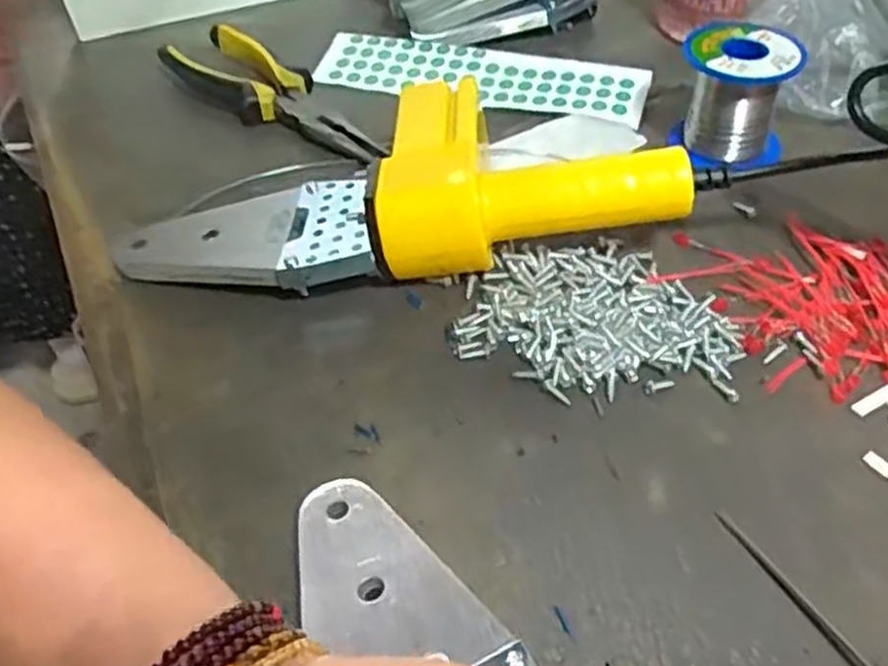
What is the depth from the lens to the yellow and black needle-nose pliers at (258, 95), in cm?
48.4
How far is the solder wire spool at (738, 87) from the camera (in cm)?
45.2
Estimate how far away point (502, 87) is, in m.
0.511
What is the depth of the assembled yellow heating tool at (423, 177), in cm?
39.0
